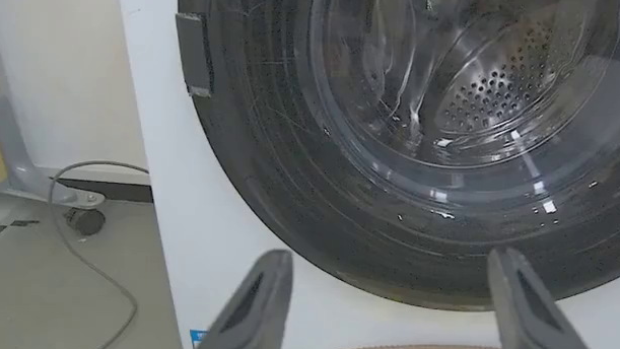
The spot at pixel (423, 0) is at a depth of 0.453 m.
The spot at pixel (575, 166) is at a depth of 0.464 m.
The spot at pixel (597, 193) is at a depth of 0.438 m.
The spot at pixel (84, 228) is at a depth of 1.091 m.
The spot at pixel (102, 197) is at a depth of 1.134 m.
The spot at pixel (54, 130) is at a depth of 1.168 m.
